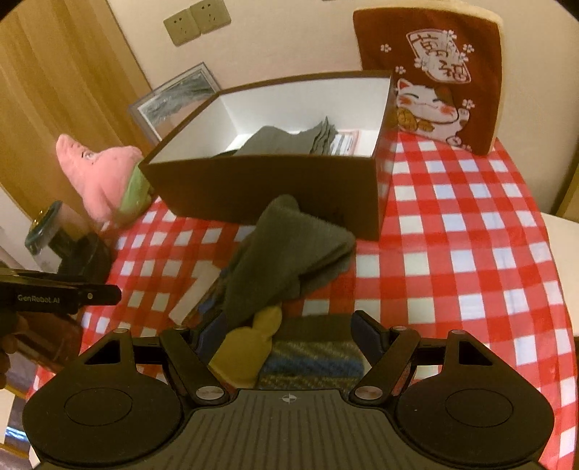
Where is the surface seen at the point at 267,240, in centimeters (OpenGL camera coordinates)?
(-1.9, 0.8, -24.7)

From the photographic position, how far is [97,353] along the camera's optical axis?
0.218 feet

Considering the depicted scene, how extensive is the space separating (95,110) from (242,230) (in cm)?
50.4

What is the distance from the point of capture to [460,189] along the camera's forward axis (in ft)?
1.018

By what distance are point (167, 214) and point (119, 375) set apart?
17.54 inches

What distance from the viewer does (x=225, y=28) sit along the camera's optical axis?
1.543 ft

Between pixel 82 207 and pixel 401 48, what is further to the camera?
pixel 82 207

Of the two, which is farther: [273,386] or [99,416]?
[273,386]

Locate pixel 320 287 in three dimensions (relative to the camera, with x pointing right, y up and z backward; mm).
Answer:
(34, -41, -292)

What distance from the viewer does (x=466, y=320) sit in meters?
0.218

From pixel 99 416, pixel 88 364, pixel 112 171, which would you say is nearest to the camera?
pixel 99 416

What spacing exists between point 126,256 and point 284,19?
59.9cm

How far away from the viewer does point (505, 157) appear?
314 mm

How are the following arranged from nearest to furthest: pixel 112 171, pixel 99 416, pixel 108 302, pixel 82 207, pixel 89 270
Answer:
pixel 99 416 < pixel 108 302 < pixel 89 270 < pixel 112 171 < pixel 82 207

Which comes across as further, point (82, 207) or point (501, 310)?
point (82, 207)

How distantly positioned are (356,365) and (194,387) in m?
0.184

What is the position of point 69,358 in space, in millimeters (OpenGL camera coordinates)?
(-353, -174, -301)

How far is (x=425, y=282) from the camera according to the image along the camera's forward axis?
0.845 feet

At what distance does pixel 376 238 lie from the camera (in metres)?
0.298

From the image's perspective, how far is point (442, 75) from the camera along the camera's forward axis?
281 mm

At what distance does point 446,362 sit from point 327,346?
169 millimetres

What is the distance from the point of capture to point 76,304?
16.6 centimetres

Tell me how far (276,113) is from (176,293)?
1.217 feet
